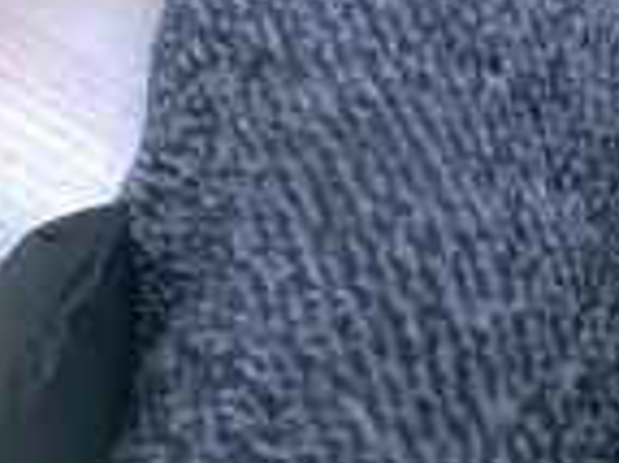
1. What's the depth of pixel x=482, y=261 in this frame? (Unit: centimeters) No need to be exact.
9 cm.
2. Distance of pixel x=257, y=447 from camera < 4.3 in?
Yes.
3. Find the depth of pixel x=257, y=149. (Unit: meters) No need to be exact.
0.09 m.
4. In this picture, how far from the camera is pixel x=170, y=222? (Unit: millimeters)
93 mm.
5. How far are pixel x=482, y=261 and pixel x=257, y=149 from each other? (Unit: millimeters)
25 mm.
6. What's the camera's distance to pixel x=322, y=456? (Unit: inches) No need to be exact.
3 in.
